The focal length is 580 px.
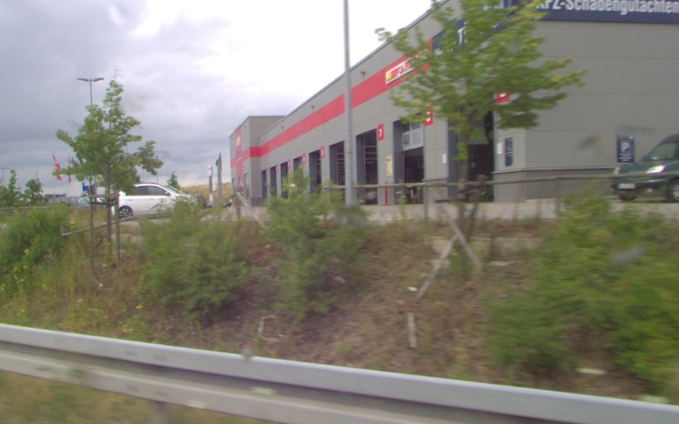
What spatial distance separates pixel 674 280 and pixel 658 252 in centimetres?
84

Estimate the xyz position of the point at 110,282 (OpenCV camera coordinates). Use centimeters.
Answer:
(-548, 163, 1342)

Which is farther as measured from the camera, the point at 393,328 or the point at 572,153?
the point at 572,153

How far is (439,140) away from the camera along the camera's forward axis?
868 inches

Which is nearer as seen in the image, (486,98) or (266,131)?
(486,98)

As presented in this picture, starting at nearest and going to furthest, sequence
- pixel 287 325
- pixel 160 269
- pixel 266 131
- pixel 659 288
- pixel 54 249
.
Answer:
pixel 659 288, pixel 287 325, pixel 160 269, pixel 54 249, pixel 266 131

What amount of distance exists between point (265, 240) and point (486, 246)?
477 cm

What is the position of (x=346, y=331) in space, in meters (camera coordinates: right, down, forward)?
(0.09, 1.91, 9.75)

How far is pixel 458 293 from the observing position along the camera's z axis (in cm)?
942

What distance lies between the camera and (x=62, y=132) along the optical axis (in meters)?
13.1

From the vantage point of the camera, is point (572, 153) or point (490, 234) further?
point (572, 153)

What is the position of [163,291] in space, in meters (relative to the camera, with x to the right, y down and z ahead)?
(-3.58, 1.55, 11.50)

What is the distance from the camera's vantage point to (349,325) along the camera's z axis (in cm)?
986

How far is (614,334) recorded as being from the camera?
7842mm

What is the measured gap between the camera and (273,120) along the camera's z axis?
60.4 metres

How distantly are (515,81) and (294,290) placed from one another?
4983 mm

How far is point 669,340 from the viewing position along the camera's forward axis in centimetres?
666

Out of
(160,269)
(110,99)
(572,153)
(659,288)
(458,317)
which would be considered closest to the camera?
(659,288)

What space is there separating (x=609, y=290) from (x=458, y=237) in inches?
102

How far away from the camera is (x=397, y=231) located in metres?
11.6

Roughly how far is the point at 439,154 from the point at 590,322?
49.3 ft

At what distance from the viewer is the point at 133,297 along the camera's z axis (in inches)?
504

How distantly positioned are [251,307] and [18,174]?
173 ft
